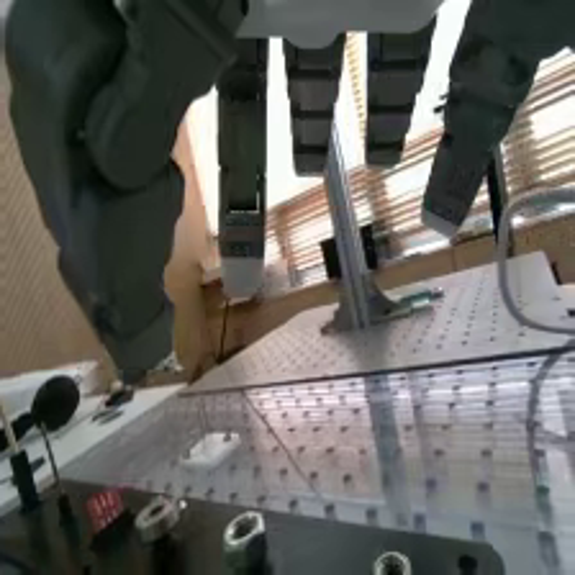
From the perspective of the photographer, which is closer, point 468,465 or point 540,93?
point 468,465

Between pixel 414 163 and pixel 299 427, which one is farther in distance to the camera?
pixel 414 163

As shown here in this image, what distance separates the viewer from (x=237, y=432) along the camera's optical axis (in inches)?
12.72

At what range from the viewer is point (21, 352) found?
6.784 feet

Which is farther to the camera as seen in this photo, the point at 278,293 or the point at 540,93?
the point at 278,293

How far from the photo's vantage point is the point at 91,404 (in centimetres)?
102.5

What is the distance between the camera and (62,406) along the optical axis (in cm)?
89.1

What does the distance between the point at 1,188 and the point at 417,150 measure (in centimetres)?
271.0

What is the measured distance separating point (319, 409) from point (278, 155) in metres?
2.821

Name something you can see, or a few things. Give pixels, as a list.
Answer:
- smaller nut (391, 566)

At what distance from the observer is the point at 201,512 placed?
21.3cm

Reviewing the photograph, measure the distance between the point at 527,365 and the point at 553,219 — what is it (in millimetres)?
2296

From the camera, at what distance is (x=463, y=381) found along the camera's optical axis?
0.272 m

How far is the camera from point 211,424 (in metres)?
0.361

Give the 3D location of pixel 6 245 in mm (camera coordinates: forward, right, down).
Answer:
(2109, -1722, -188)

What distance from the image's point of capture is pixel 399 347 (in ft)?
1.280

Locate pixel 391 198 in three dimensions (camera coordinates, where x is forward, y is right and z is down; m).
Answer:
(2.612, 0.745, -0.490)

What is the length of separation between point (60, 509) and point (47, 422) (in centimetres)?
75.9
